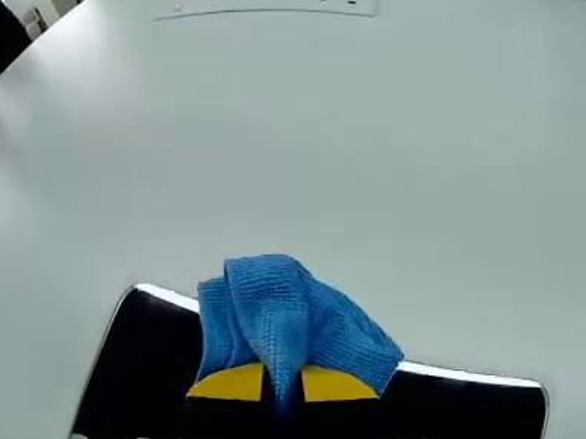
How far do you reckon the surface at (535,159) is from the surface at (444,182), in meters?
0.092 m
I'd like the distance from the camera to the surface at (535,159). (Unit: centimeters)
18.5 cm
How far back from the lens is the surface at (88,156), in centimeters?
22.2 cm
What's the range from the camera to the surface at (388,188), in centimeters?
18.2 cm
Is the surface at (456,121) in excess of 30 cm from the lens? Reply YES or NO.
NO
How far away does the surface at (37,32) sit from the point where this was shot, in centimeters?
281.5 cm
